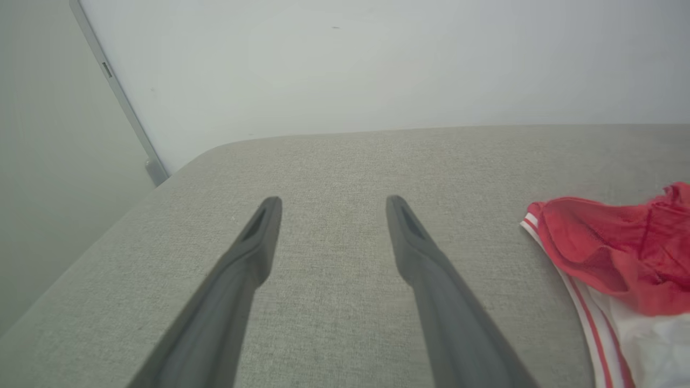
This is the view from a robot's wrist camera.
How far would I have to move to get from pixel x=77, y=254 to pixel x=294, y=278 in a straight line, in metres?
0.714 m
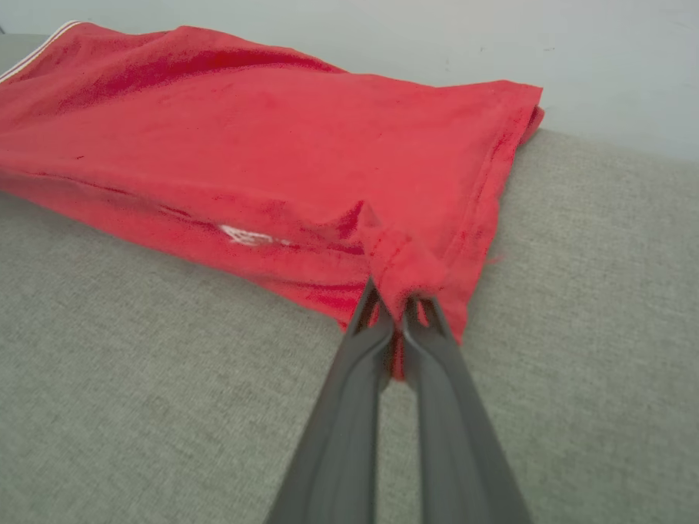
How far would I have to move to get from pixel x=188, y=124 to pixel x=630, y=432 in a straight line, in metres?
0.298 m
